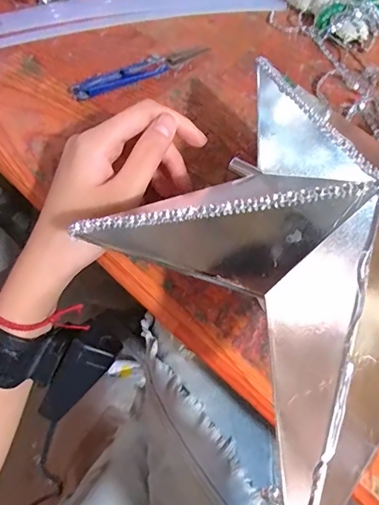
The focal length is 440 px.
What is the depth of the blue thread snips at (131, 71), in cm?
36.8
